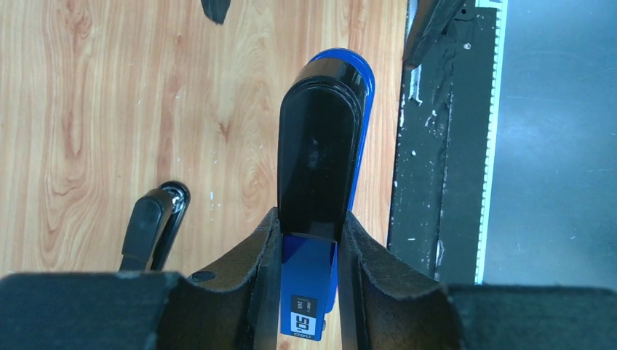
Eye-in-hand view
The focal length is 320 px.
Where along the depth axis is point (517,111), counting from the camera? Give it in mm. roughly 404 millimeters
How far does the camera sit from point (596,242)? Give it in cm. roughly 42.5 centimeters
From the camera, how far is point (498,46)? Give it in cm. roughly 39.6 centimeters
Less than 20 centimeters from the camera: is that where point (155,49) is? no
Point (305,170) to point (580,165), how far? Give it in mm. roughly 479 millimeters
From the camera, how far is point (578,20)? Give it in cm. roughly 41.3 centimeters
